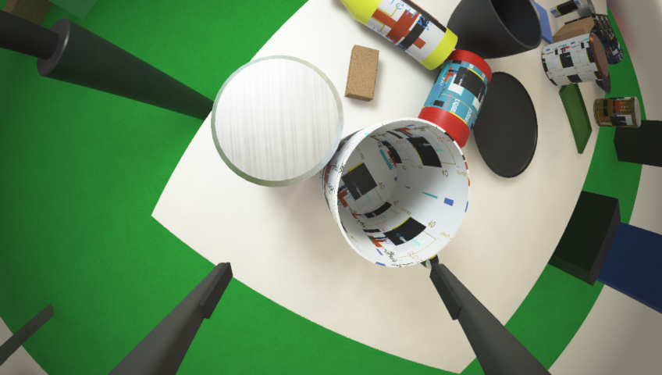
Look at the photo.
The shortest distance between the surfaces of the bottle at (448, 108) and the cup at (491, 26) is 1.8 cm.
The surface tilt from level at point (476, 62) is 16 deg.
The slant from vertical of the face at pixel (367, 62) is 90 deg.
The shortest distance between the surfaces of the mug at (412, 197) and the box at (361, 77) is 3.3 cm.
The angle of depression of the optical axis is 78 deg.
